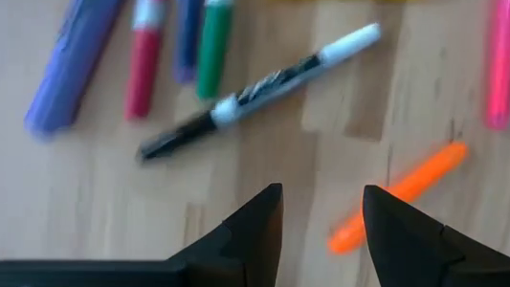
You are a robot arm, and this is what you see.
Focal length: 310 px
> To push the orange marker at (348, 238) off the nearer of the photo's left and right edges, which side of it do I poke, left or right?
left
> Suppose the picture is rotated 180 degrees. Which side of the gripper would the pink marker at (499, 83) then be on, right or left?
left
> If the purple marker at (91, 14) were reflected across the gripper in the camera view, which side of the gripper would it end up on, right or left?
right
> Going sideways from the right border of the picture to the orange marker at (348, 238), would the path cross the pink marker at (499, 83)'s horizontal position?
yes
> Suppose the purple marker at (91, 14) was the goal and the gripper had been traveling to the right as the camera sees it. Has it stopped short or overshot?
overshot
